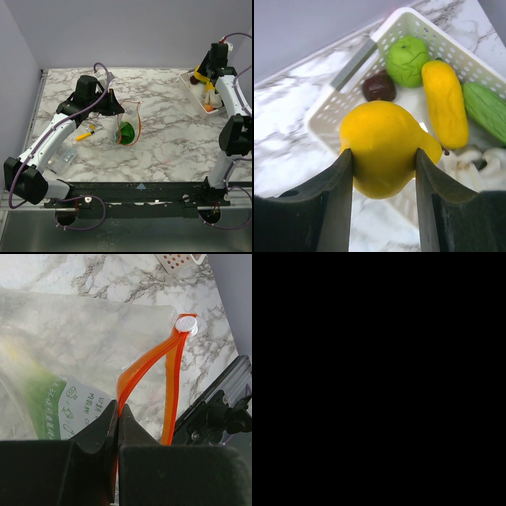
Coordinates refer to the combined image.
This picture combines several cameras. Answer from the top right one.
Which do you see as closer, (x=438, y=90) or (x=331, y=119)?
(x=438, y=90)

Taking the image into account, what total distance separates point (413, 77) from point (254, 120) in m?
0.287

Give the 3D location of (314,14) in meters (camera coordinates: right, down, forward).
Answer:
(-0.094, -0.160, 0.303)

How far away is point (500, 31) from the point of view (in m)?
0.347

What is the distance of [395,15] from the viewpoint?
0.877 ft

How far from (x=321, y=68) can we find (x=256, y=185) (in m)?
0.228

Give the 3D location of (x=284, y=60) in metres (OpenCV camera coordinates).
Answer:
(-0.165, -0.113, 0.368)

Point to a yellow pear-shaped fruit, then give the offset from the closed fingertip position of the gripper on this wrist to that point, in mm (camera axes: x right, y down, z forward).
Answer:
(381, 144), offset (-4, -9, -19)

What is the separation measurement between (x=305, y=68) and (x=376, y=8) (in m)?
0.158

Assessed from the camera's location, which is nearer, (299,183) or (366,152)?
(366,152)

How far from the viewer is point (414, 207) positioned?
295 millimetres

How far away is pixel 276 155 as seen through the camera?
0.363 meters

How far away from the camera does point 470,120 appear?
30.8 centimetres

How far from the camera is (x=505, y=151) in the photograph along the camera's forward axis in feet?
0.776

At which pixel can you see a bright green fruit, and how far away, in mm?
(406, 58), 274 mm

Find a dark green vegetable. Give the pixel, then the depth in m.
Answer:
(502, 117), 0.248 m

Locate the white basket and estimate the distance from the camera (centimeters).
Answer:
[336, 113], 31.3 centimeters

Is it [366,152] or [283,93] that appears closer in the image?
[366,152]

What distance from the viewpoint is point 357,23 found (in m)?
0.358

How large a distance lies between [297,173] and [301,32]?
0.226m

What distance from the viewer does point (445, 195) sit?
0.220 feet
